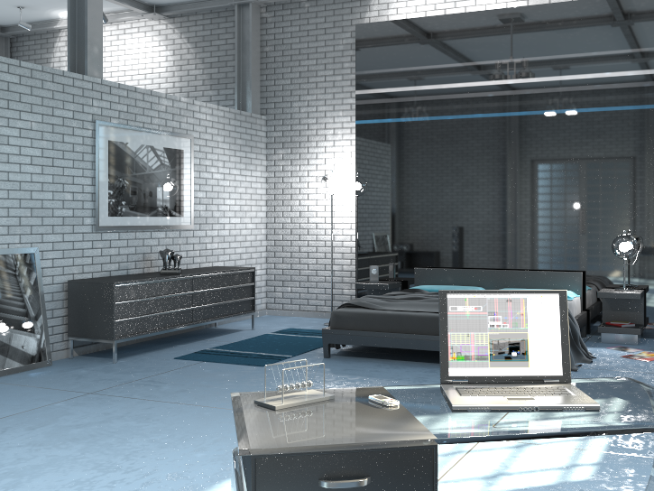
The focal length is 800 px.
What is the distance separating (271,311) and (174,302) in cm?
264

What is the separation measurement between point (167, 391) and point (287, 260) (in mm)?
4397

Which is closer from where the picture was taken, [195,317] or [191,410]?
[191,410]

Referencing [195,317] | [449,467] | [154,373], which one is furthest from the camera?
[195,317]

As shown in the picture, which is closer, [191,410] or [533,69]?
[191,410]

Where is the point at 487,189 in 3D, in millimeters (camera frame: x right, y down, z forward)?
(1758, -617, 8677)

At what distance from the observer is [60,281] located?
704cm

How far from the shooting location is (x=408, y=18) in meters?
9.03

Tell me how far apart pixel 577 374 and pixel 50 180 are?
4636 millimetres

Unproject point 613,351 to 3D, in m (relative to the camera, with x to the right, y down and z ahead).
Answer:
(2.62, 0.97, 7.24)

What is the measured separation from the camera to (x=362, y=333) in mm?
6808

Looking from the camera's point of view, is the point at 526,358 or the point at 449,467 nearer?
the point at 526,358

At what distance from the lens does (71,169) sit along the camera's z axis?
7.12 m

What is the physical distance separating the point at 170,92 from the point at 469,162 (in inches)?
169

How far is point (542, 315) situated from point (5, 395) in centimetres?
442

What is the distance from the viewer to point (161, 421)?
16.1 feet

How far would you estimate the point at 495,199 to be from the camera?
28.4 feet

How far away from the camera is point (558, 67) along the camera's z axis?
830cm

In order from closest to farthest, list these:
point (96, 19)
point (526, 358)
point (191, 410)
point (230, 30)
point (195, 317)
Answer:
1. point (526, 358)
2. point (191, 410)
3. point (96, 19)
4. point (195, 317)
5. point (230, 30)

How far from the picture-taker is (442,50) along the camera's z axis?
8.86 meters

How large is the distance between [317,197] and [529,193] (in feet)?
8.66

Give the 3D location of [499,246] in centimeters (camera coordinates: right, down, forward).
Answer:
(188, 1, 864)

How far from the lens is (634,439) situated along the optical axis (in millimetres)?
4379
